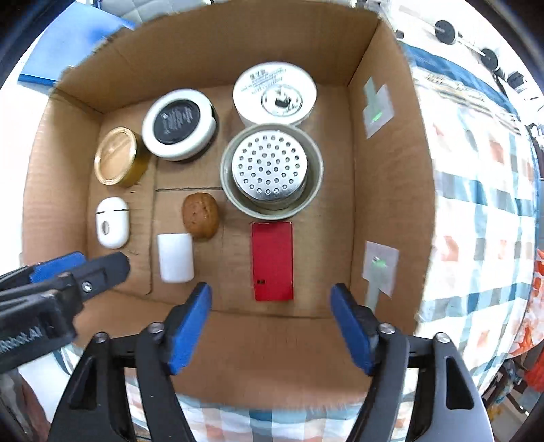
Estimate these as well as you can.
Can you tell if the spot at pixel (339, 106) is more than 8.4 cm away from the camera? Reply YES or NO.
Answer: YES
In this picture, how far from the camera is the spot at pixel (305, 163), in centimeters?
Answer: 11.7 cm.
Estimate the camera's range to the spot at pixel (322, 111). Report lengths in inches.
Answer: Maybe 6.7 in.
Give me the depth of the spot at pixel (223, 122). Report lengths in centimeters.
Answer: That's 17.9 cm.
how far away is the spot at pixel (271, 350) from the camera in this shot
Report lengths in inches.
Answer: It's roughly 5.3 in from the lens.
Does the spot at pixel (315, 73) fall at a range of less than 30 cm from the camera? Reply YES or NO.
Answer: YES
